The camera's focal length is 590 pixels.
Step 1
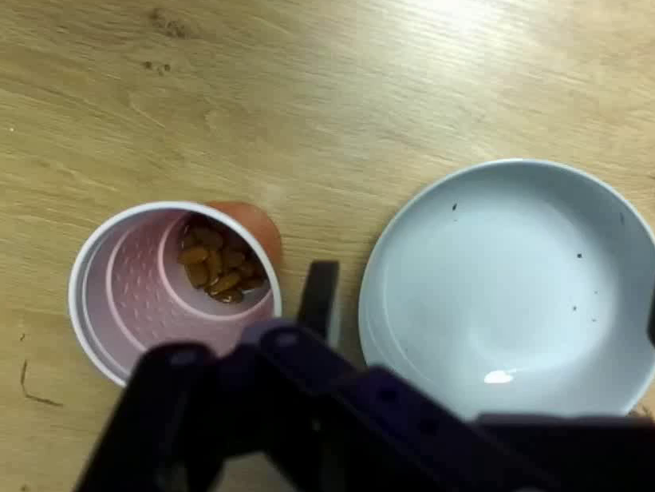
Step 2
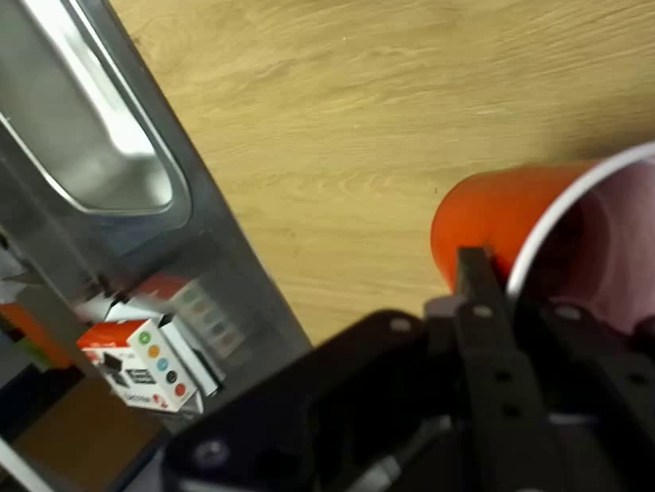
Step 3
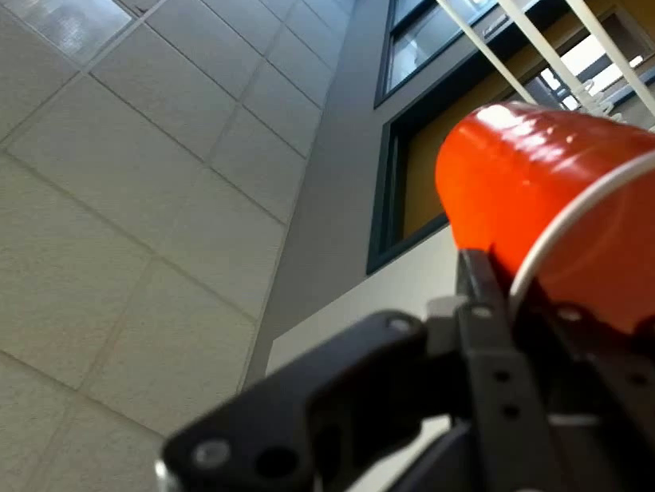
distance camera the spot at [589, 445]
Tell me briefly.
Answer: Maybe 0.089 m.
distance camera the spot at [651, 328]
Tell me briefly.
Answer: Maybe 0.118 m.
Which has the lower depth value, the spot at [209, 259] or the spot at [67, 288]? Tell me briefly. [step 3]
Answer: The spot at [67, 288] is closer.
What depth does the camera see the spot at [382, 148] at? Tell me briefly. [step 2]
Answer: Around 0.463 m.
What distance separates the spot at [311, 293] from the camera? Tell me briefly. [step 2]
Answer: Looks like 0.658 m.
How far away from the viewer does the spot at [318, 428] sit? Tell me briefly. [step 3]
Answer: Estimated at 0.098 m.
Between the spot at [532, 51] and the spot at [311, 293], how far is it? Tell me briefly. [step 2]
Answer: It's about 0.385 m.
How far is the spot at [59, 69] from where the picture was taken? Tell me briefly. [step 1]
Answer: About 0.380 m.
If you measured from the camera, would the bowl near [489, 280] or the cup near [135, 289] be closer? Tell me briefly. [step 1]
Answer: It looks like the cup is nearer.
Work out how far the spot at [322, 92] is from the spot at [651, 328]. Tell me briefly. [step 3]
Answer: The distance is about 3.840 m.
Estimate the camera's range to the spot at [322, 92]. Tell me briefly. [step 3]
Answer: The spot at [322, 92] sits about 3.819 m away.
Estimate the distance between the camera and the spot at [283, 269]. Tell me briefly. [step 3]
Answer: About 2.731 m.
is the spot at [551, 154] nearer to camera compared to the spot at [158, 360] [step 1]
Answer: No.
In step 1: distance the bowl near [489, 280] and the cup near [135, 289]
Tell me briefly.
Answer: approx 0.218 m
